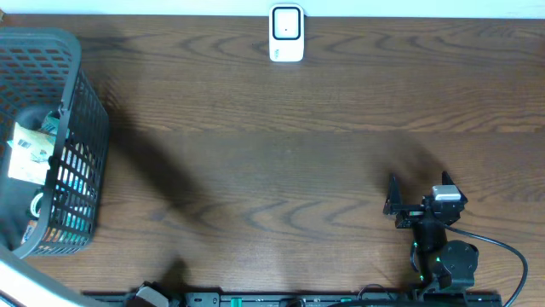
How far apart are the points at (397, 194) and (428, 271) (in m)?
0.14
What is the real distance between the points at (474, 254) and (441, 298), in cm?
10.2
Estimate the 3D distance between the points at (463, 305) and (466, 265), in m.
0.09
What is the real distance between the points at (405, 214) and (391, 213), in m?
0.04
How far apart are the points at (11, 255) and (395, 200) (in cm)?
58.0
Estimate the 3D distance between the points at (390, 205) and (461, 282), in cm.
17.4
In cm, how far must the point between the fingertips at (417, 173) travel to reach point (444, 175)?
4.9
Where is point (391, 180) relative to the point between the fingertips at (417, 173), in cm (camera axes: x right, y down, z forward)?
-5.3, 1.3, -0.3
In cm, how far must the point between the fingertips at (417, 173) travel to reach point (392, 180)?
5.7
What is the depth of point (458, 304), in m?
0.63
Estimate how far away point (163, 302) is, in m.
0.67
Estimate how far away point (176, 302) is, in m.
0.74
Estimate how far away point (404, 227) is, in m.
0.74
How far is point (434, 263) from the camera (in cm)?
62.2
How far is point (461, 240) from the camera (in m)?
0.61
